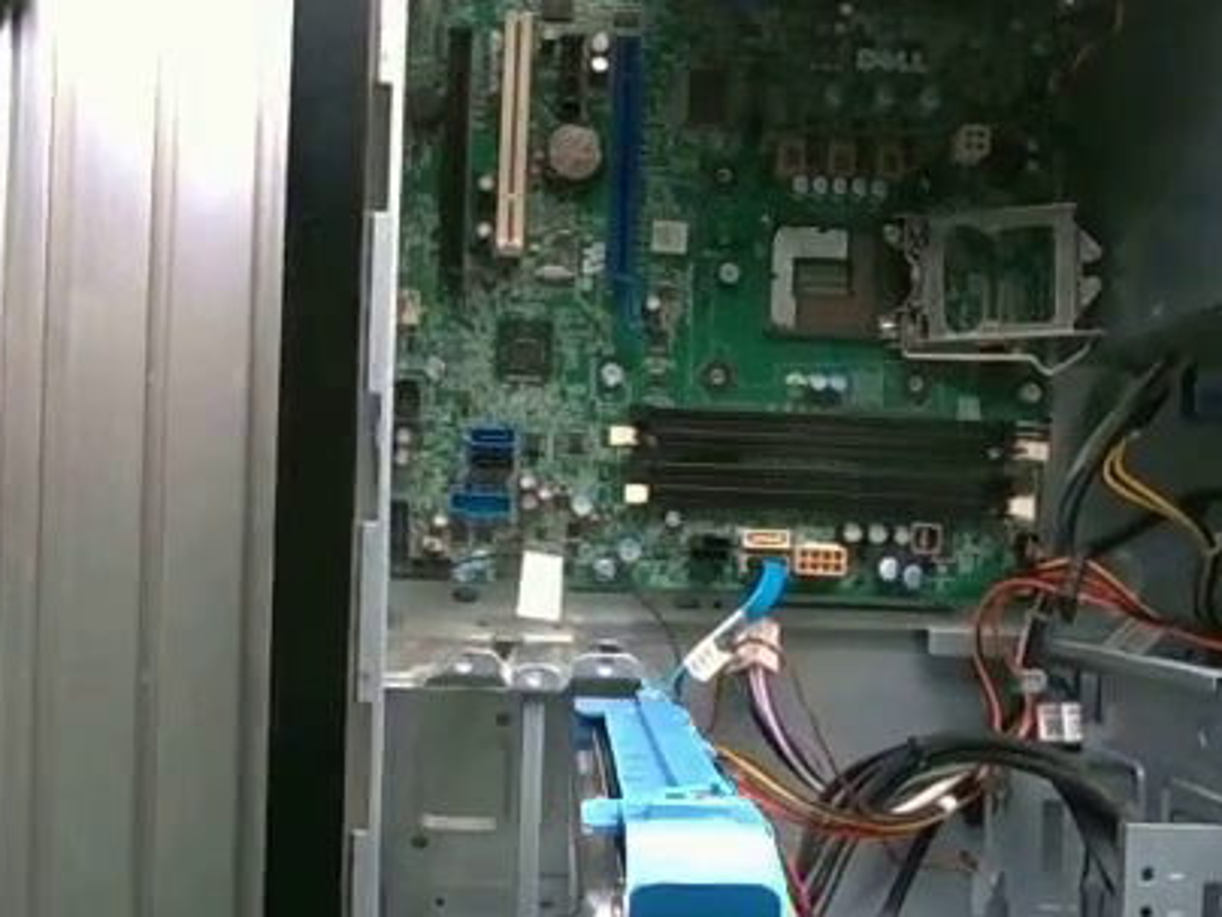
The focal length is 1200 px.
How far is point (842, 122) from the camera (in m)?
0.44
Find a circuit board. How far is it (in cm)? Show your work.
Pixel: (663, 388)
Endpoints: (713, 596), (739, 0)
Span in pixels = √((739 − 713)² + (596 − 0)²) = 597 px
Physical span ≈ 22.2 cm
Distance from the camera = focal length × physical span / span in pixels = 1200 × 22.2 / 597 = 44.6 cm
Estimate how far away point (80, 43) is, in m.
0.46
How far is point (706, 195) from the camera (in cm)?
44.4
